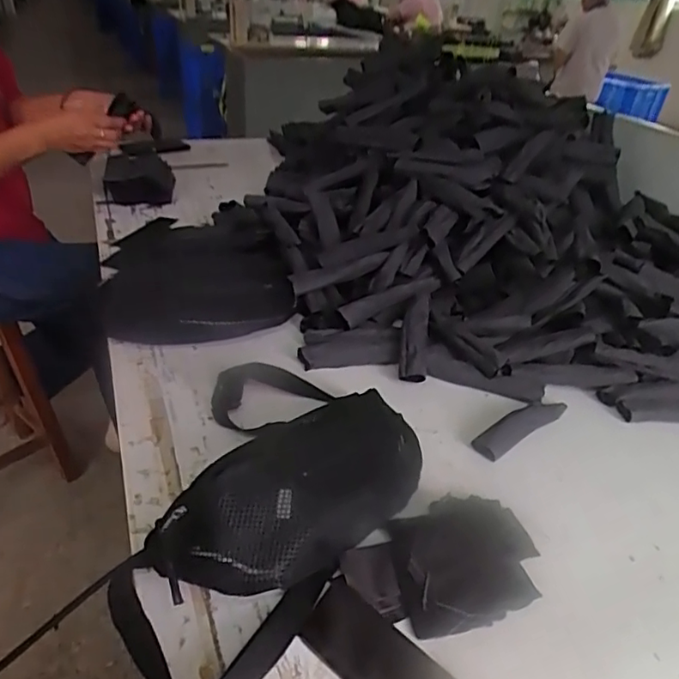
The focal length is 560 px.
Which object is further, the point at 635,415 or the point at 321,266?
the point at 321,266

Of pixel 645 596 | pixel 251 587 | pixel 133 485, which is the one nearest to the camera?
pixel 251 587

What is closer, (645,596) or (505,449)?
(645,596)

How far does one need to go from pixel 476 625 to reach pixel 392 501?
0.381ft

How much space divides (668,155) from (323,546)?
1.039 m

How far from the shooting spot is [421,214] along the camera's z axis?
81.7cm

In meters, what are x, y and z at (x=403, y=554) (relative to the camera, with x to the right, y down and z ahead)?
(0.054, 0.182, 0.478)

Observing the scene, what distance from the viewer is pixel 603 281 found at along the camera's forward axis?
78.4 cm

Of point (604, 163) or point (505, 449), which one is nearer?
point (505, 449)

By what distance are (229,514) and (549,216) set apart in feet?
2.256

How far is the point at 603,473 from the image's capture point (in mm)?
590

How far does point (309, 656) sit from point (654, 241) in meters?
0.752

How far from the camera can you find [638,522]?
0.544m

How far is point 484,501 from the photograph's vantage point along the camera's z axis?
0.544 meters

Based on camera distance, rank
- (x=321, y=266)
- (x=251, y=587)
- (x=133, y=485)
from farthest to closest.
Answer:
1. (x=321, y=266)
2. (x=133, y=485)
3. (x=251, y=587)

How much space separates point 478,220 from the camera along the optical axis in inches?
32.81

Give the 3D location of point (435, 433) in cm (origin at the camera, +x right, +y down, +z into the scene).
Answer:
(10.8, 10.6, 63.2)

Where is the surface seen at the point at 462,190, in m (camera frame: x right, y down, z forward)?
(0.179, -0.218, 0.820)

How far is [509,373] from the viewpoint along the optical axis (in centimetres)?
70.9

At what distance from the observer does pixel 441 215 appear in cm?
80.6

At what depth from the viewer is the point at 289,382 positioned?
667 millimetres

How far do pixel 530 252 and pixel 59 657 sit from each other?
47.13 inches

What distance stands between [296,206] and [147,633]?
2.473 feet
